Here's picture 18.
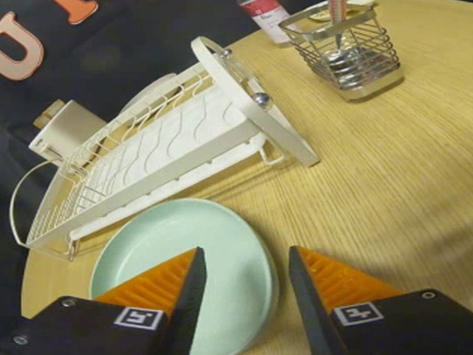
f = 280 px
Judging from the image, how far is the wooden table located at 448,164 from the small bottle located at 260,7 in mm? 394 millimetres
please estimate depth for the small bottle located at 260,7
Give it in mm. 370 millimetres
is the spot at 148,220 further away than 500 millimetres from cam Nope
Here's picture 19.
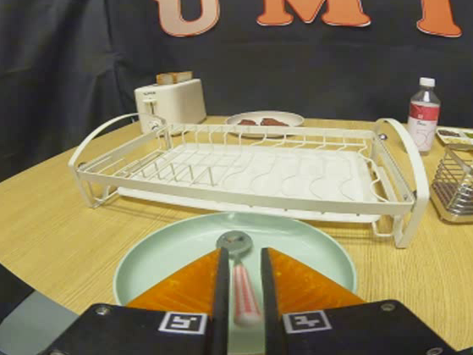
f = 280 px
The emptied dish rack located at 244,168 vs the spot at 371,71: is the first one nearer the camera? Yep
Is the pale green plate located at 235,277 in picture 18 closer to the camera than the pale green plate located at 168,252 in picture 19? Yep
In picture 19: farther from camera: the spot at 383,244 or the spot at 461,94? The spot at 461,94
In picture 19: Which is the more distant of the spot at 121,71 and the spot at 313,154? The spot at 121,71
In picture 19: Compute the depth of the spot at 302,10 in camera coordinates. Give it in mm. 670 millimetres
